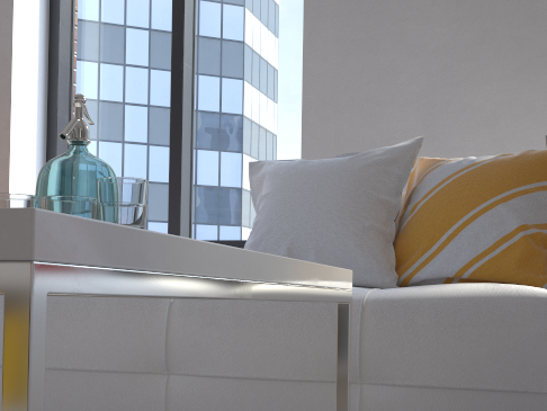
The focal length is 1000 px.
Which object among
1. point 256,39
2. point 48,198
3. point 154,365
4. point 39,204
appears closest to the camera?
point 48,198

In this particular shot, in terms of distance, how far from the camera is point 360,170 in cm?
278

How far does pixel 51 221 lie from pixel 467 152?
332 centimetres

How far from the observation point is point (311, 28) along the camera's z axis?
158 inches

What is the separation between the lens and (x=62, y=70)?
471 cm

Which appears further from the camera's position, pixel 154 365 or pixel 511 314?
pixel 154 365

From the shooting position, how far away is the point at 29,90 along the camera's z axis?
14.8 ft

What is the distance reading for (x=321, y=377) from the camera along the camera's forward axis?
6.62ft

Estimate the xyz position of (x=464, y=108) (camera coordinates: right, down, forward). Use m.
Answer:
(0.70, -0.35, 3.84)

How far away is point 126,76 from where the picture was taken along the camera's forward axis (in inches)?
186

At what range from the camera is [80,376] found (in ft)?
7.03

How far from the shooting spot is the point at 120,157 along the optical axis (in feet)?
15.4

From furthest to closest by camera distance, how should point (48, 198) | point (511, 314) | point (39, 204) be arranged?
point (511, 314) → point (39, 204) → point (48, 198)

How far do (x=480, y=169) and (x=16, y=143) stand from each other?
238 cm

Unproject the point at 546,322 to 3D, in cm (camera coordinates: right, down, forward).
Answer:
(51, 22, 193)

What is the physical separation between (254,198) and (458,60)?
123cm

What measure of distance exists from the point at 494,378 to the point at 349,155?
113 centimetres

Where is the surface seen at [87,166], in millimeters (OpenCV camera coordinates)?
(-280, -60, 1490)

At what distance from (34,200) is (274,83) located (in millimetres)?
3250

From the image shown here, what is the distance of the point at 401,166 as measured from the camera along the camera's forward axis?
2815 millimetres

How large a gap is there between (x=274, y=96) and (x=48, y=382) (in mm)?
2567

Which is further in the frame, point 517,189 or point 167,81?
point 167,81

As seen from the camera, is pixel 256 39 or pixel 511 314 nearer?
pixel 511 314
